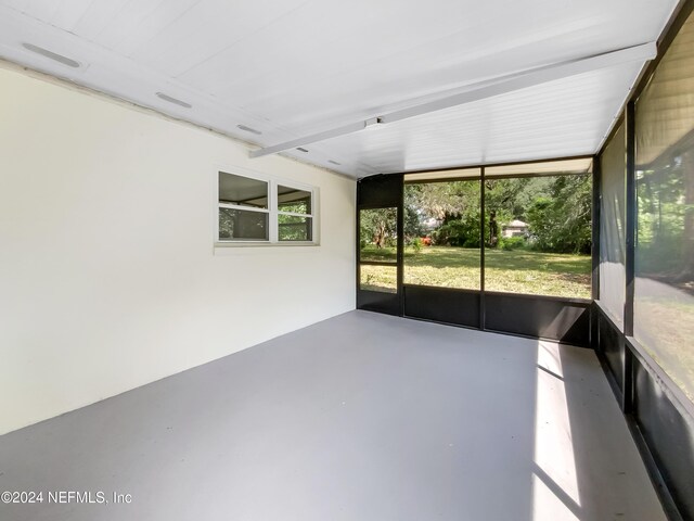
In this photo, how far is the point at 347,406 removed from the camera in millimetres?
2459

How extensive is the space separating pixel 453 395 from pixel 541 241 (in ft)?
15.1

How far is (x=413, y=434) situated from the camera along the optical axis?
210 centimetres

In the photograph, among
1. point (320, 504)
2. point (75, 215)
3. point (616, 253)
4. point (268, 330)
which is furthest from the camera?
point (268, 330)

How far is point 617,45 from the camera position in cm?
173

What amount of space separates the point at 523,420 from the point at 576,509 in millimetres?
790

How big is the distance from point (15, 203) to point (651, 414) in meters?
4.44

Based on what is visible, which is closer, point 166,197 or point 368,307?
point 166,197

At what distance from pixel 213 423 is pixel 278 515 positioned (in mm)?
1008

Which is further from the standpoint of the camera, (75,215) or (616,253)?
(616,253)

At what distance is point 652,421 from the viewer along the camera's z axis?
1.85 meters

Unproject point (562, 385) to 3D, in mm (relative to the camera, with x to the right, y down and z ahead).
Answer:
(2045, 1190, 2820)

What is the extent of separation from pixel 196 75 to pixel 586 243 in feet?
19.1

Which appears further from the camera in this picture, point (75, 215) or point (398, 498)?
point (75, 215)

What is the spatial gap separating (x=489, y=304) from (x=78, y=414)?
4.92 m

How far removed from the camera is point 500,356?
3564 mm

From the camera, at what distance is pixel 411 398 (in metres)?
2.59

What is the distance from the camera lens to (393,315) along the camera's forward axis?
557 centimetres

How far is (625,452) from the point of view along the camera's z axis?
1.91 meters

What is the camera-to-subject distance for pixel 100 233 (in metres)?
2.48

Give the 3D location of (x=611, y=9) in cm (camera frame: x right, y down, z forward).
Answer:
(130, -124, 146)

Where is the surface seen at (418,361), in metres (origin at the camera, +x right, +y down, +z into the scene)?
(0.82, 1.16, 3.41)

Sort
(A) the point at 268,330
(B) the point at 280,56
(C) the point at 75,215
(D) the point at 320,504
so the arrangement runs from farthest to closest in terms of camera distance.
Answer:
(A) the point at 268,330
(C) the point at 75,215
(B) the point at 280,56
(D) the point at 320,504
